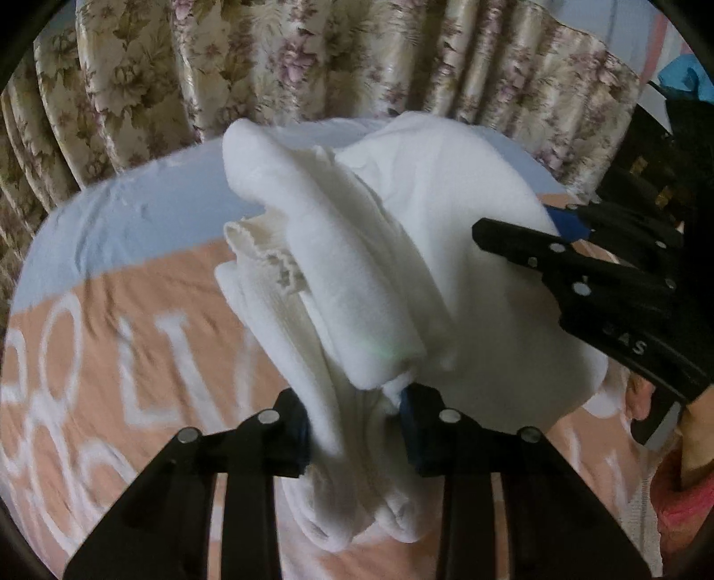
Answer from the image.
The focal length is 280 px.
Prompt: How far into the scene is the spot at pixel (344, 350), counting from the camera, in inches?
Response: about 3.4 in

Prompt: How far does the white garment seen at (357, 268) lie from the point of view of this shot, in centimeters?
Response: about 9.1 cm

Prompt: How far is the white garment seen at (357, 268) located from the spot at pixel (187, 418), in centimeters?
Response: about 18.2 cm

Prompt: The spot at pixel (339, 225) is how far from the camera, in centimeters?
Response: about 9.7 cm

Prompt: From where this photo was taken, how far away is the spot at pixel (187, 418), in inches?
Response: about 6.5 in

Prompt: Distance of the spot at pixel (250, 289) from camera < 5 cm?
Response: no

